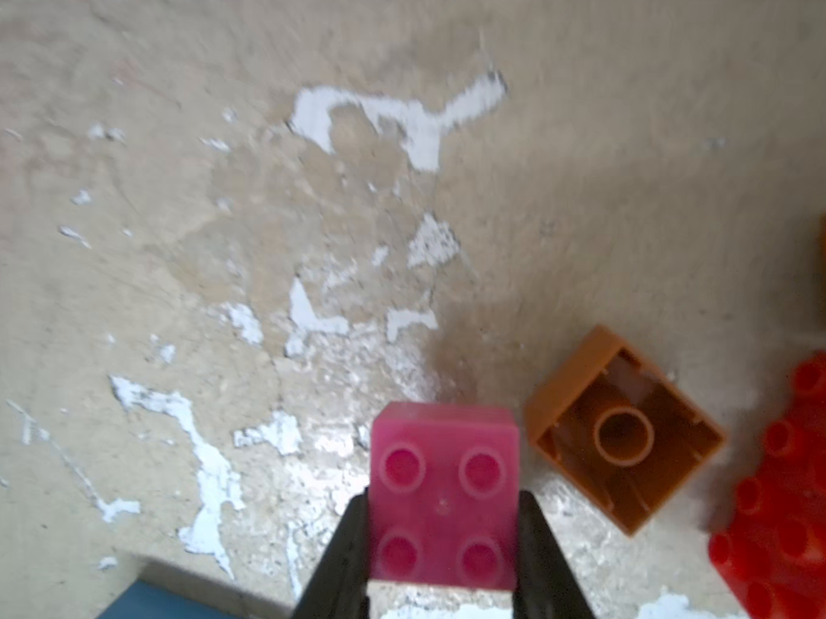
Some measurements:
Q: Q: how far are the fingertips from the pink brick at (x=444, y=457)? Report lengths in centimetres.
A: 2.1 cm
